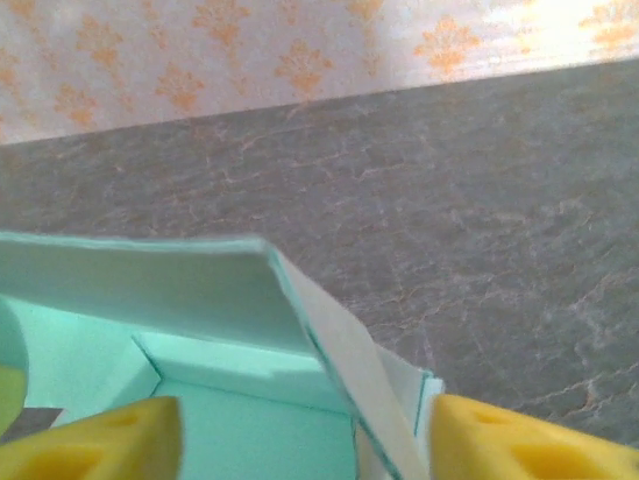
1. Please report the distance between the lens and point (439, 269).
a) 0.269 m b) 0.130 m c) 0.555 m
a) 0.269 m
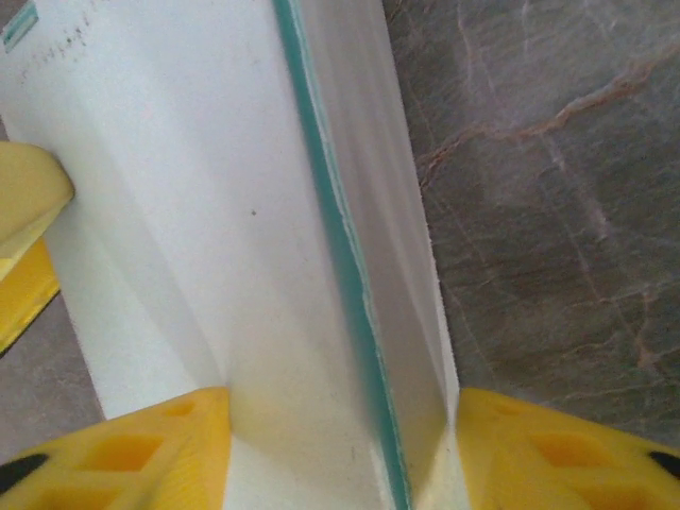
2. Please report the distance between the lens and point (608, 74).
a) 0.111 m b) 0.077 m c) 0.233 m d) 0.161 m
b) 0.077 m
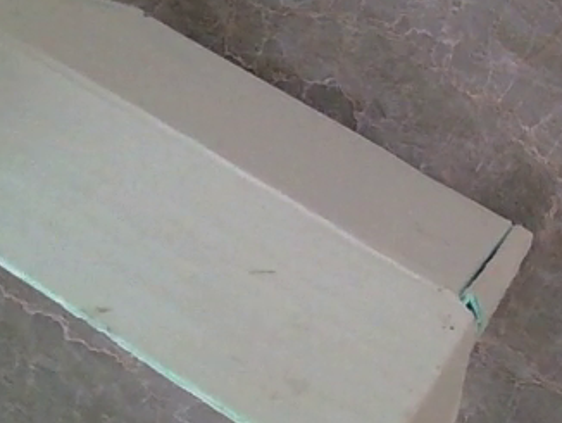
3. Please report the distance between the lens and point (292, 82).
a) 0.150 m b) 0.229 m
b) 0.229 m
